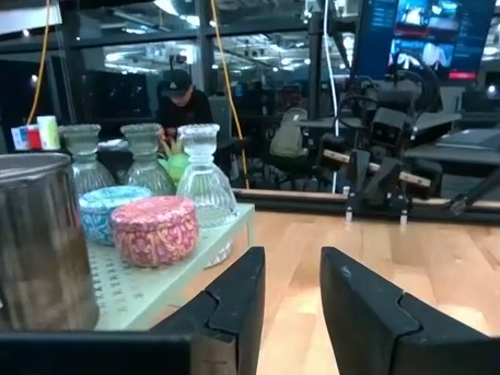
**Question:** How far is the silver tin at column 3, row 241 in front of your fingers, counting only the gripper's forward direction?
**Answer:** About 3.3 cm.

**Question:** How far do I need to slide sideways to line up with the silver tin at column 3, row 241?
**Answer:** Left 11.5 cm.

